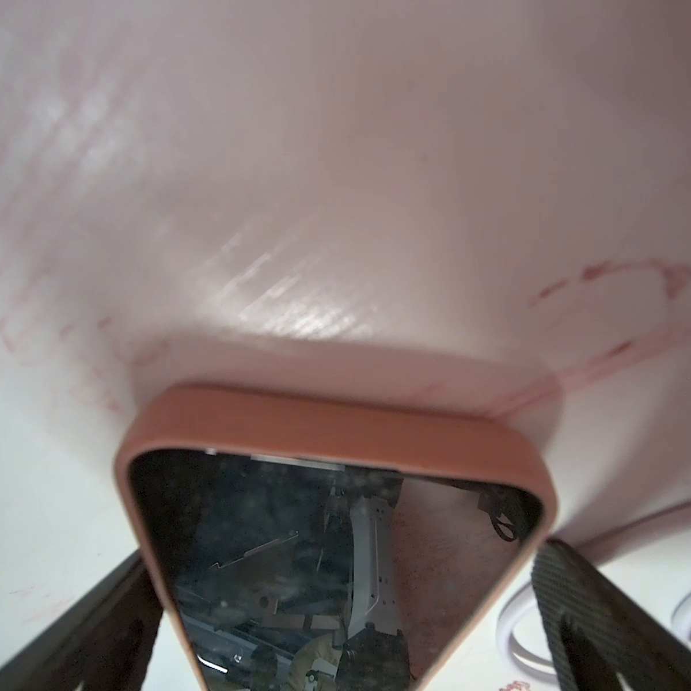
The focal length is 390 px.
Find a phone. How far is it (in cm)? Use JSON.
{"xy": [337, 528], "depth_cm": 7.3}
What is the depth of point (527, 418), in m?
0.070
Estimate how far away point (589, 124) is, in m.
0.043
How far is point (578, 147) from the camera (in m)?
0.044
